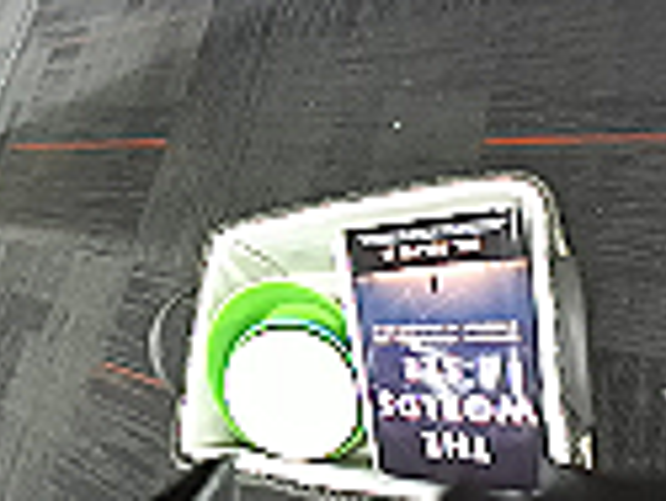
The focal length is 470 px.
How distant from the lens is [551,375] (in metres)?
0.368

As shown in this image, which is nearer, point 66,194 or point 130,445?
point 130,445

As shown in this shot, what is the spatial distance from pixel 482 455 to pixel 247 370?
9.93 inches

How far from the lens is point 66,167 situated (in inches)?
42.48

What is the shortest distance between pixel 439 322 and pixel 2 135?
1400 mm

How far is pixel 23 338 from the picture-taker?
953 mm

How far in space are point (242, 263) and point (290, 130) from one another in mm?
308

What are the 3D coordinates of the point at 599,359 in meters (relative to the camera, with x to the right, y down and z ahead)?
(0.281, 0.116, 0.503)

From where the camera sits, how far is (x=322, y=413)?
19.57 inches

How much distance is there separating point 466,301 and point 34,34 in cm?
159.5

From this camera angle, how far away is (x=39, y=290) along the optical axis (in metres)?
0.980

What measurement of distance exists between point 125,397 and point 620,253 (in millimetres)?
762

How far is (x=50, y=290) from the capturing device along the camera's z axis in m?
0.962

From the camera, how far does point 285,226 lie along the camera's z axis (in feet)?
1.765

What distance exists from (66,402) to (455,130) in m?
0.825

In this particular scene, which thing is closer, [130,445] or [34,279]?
[130,445]

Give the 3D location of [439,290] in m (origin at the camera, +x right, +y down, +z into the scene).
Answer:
(0.095, 0.036, 0.419)

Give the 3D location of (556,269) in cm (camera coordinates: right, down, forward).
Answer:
(17.2, 1.4, 36.5)

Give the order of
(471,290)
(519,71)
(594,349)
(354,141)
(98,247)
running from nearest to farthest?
(471,290)
(594,349)
(519,71)
(354,141)
(98,247)

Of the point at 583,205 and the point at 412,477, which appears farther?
the point at 583,205

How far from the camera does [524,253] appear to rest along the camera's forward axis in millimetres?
393

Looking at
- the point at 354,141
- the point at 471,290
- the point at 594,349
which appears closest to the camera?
the point at 471,290

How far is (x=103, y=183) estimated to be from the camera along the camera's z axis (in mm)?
992
